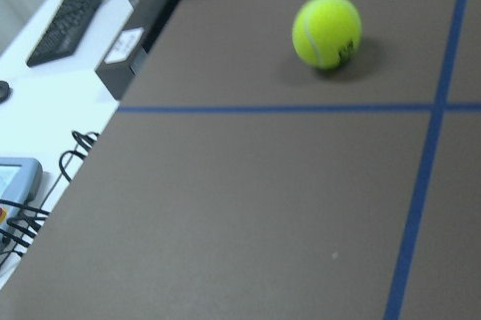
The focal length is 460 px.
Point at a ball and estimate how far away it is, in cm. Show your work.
Pixel: (326, 26)
Endpoints: (292, 30), (360, 30)
Size in pixels = 360 - 292 = 68 px
Real size ≈ 7.5 cm
Depth = focal length × real size / size in pixels = 460 × 7.5 / 68 = 50.7 cm
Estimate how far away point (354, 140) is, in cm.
47.3
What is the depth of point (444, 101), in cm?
45.9
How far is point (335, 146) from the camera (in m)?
0.48
